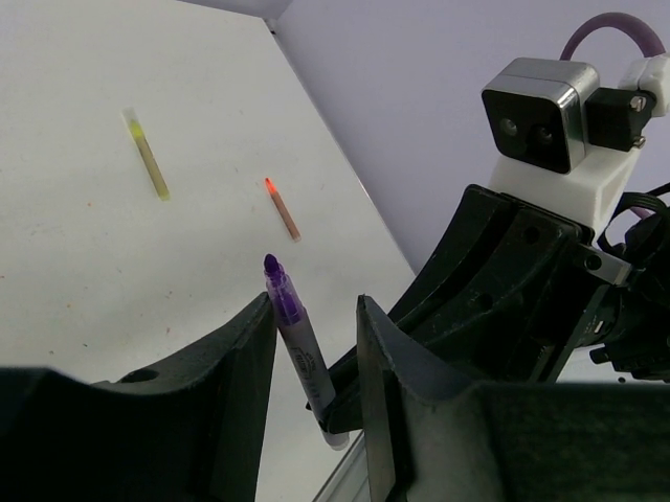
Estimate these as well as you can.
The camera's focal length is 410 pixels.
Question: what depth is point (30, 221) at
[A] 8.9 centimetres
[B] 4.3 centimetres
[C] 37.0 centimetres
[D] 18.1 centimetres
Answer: C

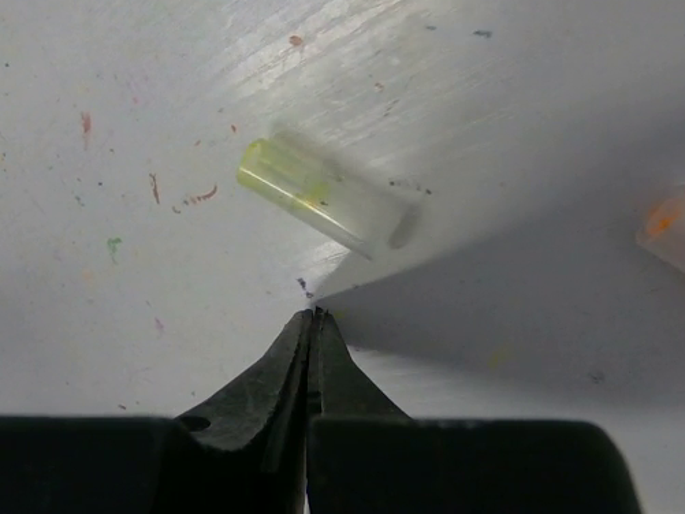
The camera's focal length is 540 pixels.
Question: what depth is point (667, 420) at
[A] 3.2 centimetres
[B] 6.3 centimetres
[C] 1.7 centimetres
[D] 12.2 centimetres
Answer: D

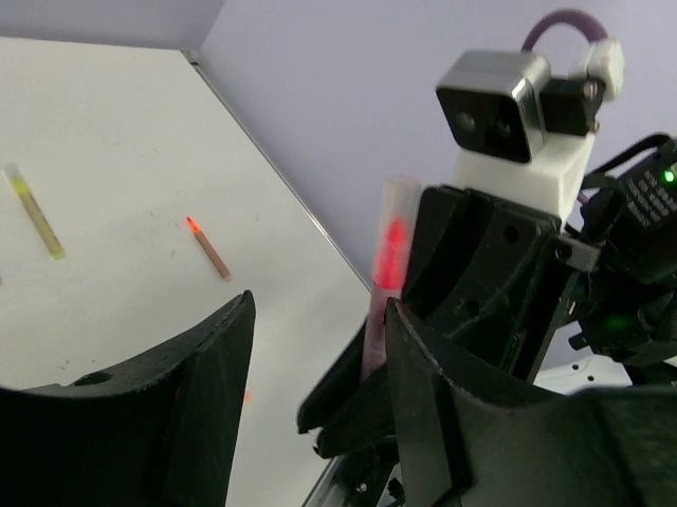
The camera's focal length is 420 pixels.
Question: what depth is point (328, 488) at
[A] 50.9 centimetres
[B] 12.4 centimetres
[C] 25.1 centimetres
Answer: A

